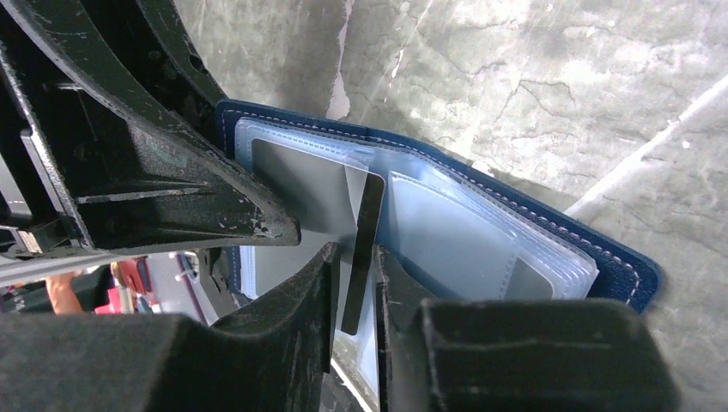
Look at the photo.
the credit card @ (368, 233) z distance from camera:
13.7 cm
nearer the camera, pixel (258, 264) or pixel (196, 174):
pixel (196, 174)
nearest pick (pixel (39, 222), pixel (306, 337)):
pixel (306, 337)
